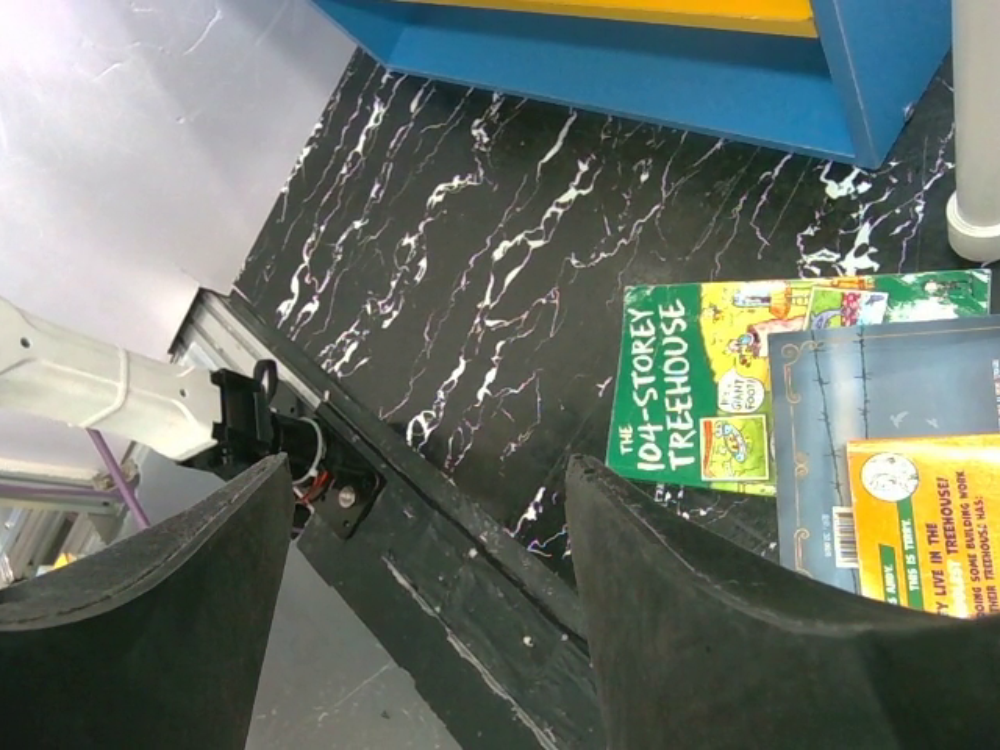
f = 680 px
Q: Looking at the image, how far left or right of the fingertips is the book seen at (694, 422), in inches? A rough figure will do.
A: 7 inches right.
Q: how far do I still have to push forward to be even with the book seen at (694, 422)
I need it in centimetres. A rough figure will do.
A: 17 centimetres.
